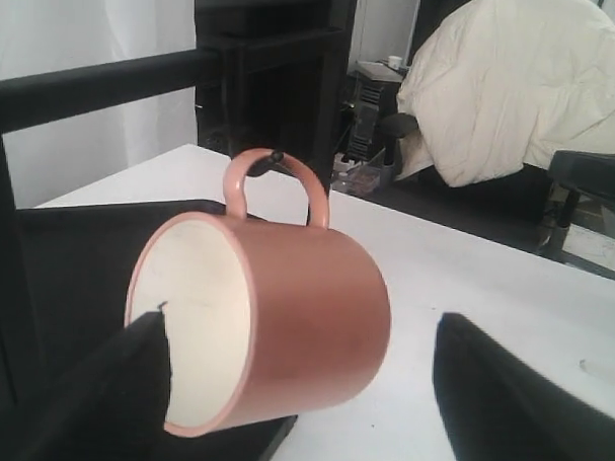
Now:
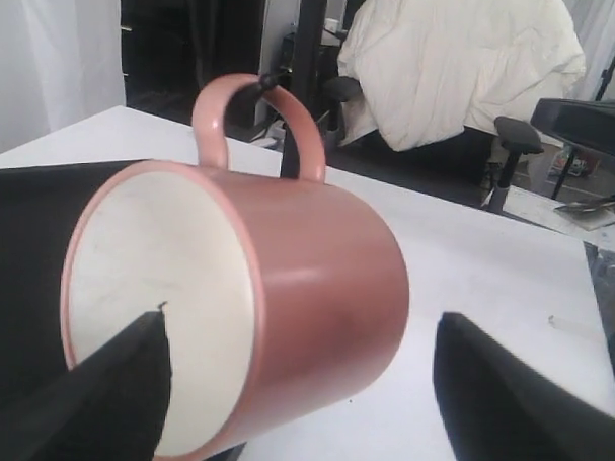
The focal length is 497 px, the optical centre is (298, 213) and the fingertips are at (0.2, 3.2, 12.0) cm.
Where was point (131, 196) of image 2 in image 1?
[178, 236]
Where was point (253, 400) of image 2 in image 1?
[249, 391]
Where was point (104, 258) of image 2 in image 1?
[158, 282]
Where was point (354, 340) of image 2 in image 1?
[335, 355]
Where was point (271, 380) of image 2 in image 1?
[263, 377]
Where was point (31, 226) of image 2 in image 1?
[108, 253]
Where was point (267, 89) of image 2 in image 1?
[277, 161]
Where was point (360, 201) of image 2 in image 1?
[355, 243]
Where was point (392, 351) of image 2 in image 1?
[374, 368]
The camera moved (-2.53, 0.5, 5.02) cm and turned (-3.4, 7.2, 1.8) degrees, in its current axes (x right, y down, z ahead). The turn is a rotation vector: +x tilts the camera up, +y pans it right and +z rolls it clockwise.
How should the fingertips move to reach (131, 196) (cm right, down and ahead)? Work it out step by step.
Match in image 1: (178, 236)
Lens distortion: small
Corrected for the turn = (178, 236) rotated by (3.4, -7.2, -1.8) degrees = (110, 212)
Disparity in x = 110 - 131 = -21 px
Pixels from centre = 110 - 298 = -188 px
Depth = (focal length * move right - pixels from centre * move ahead) / disparity = (497 * (-2.53) - (-188) * 5.02) / (-21) = (-1257.41 - (-943.76)) / (-21) = -313.65 / (-21) = 14.9 cm
Right of the camera = (x - centre x) * depth / focal length = (131 - 298) * 14.9 / 497 = -5.0 cm
Down from the camera = (y - centre y) * depth / focal length = (196 - 213) * 14.9 / 497 = -0.5 cm
Offset = (right, down, depth) - fingertips = (-5.0, -0.5, 14.9) - (0.2, 3.2, 12.0) = (-5.2, -3.7, 2.9) cm
Between the fingers? no
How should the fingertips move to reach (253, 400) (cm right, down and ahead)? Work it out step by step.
Match in image 1: (249, 391)
Lens distortion: small
Corrected for the turn = (249, 391) rotated by (3.4, -7.2, -1.8) degrees = (192, 364)
Disparity in x = 192 - 253 = -61 px
Pixels from centre = 192 - 298 = -106 px
Depth = (focal length * move right - pixels from centre * move ahead) / disparity = (497 * (-2.53) - (-106) * 5.02) / (-61) = (-1257.41 - (-532.12)) / (-61) = -725.29 / (-61) = 11.9 cm
Right of the camera = (x - centre x) * depth / focal length = (253 - 298) * 11.9 / 497 = -1.1 cm
Down from the camera = (y - centre y) * depth / focal length = (400 - 213) * 11.9 / 497 = 4.5 cm
Offset = (right, down, depth) - fingertips = (-1.1, 4.5, 11.9) - (0.2, 3.2, 12.0) = (-1.3, 1.3, -0.1) cm
Between the fingers? maybe
